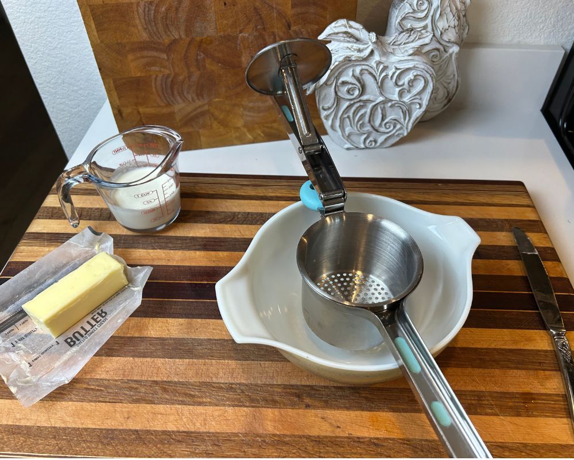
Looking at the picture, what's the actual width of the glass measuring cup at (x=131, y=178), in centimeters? 10.6cm
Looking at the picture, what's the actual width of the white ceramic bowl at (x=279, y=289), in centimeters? 23.7cm
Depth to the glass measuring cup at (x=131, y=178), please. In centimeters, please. 71.8cm
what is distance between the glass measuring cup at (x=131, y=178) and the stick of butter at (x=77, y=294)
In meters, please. 0.160m
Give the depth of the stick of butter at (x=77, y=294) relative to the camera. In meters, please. 0.609m
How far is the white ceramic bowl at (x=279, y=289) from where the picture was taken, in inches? 25.5in
